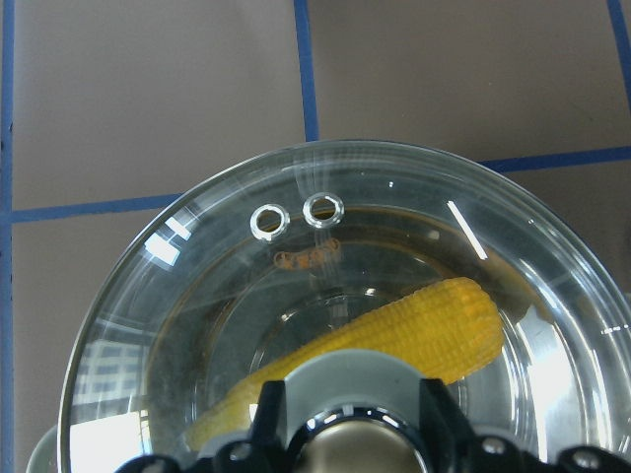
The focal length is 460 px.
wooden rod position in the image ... not in the image
